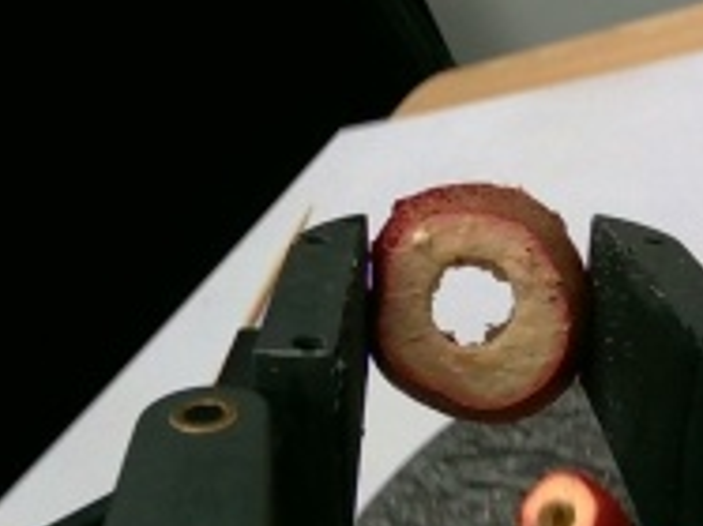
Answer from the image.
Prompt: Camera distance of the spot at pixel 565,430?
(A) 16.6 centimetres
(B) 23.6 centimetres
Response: B

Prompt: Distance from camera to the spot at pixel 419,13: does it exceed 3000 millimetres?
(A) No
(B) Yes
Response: A

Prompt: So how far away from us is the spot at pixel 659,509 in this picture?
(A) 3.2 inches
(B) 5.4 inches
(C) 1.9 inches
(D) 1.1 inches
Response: A

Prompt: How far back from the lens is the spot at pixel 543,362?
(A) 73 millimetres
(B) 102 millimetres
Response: B

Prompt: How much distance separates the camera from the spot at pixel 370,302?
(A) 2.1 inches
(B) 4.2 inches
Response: B

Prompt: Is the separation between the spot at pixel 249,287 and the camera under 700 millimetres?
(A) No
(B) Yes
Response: B

